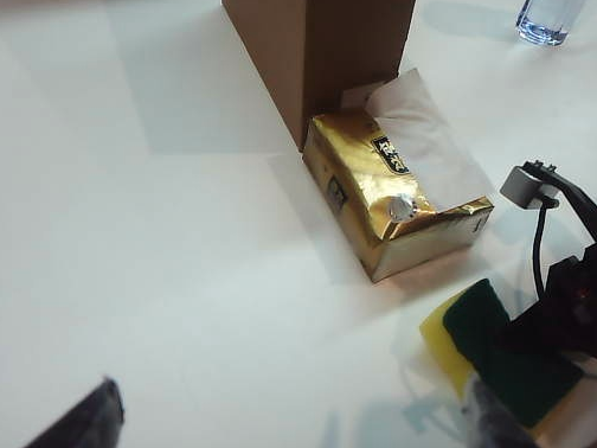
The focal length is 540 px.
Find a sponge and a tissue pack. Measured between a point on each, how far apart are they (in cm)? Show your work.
Sponge: pixel (530, 382), depth ≈ 37.1 cm
Tissue pack: pixel (396, 231), depth ≈ 38.3 cm
Difference in the image plane ≈ 13.7 cm
Depth difference = 38.3 − 37.1 = 1.2 cm
Total distance = √(difference in the image plane² + depth difference²) = √(13.7² + 1.2²) = 13.8 cm
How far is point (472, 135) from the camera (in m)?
0.533
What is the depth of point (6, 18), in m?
0.552
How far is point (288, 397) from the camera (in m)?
0.360
